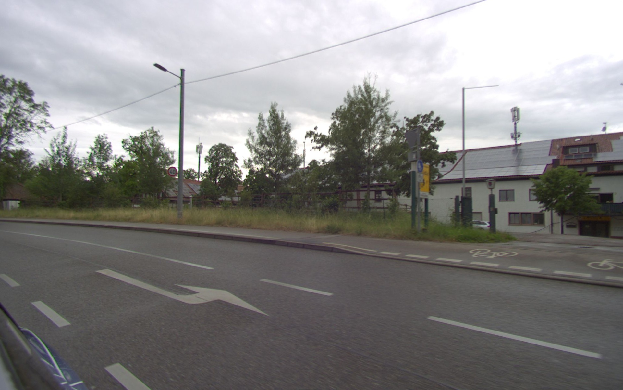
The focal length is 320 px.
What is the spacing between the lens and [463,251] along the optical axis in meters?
8.09

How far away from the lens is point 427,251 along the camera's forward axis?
8.12 metres

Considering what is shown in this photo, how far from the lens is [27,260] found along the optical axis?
848 centimetres

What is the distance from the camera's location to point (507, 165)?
47.2 meters

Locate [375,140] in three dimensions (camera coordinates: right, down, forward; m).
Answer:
(3.54, -2.66, 16.69)

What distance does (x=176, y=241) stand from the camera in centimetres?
1143

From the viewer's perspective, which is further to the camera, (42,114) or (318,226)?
(42,114)

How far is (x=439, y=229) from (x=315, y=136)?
139ft

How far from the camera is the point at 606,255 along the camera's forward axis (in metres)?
7.11

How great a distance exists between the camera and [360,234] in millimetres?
11630

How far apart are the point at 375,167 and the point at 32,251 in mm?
14934

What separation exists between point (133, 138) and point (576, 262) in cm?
6668

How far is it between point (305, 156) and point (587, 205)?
67.9 feet

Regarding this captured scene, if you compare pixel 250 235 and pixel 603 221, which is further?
pixel 603 221

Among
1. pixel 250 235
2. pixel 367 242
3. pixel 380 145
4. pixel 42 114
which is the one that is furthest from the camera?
pixel 42 114

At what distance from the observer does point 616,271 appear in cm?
565

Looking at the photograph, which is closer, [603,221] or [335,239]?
[335,239]

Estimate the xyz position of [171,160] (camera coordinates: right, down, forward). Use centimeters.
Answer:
(-1341, -321, 3204)

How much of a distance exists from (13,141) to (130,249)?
42.3 meters

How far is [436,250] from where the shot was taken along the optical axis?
8.32m

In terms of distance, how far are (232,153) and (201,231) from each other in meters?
53.7

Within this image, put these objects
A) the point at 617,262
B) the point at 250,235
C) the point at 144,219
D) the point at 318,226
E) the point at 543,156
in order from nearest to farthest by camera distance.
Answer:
the point at 617,262
the point at 250,235
the point at 318,226
the point at 144,219
the point at 543,156

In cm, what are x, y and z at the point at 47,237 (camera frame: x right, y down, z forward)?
(-1126, 182, 1409)
